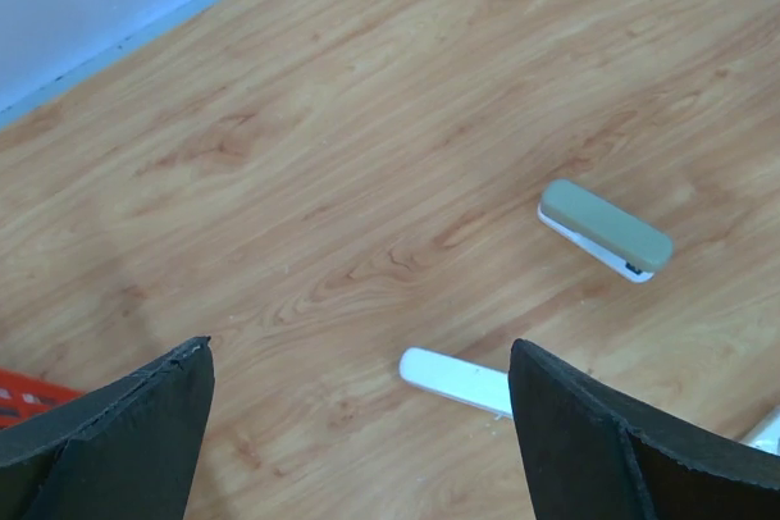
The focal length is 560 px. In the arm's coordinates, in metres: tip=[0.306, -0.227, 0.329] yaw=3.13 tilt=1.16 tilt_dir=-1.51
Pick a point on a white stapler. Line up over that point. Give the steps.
White stapler: pixel (456, 383)
Going straight down, the gripper lands at: (424, 403)
Error right in the image ≈ 0.027 m
Error up in the image ≈ 0.012 m
Image right, in the arm's axes = (cos(yaw), sin(yaw)) = (cos(3.13), sin(3.13)) = (-1.000, 0.012)
Image up, in the arm's axes = (-sin(yaw), cos(yaw)) = (-0.012, -1.000)
Move = error right · image right + error up · image up = 0.027 · (-1.000, 0.012) + 0.012 · (-0.012, -1.000) = (-0.027, -0.012) m
New position = tip + move = (0.306, -0.227) + (-0.027, -0.012) = (0.279, -0.239) m
Distance to move = √((-0.027)² + (-0.012)²) = 0.030 m
Lined up before moving (within 0.02 m)? 0.030 ≥ 0.02, so no
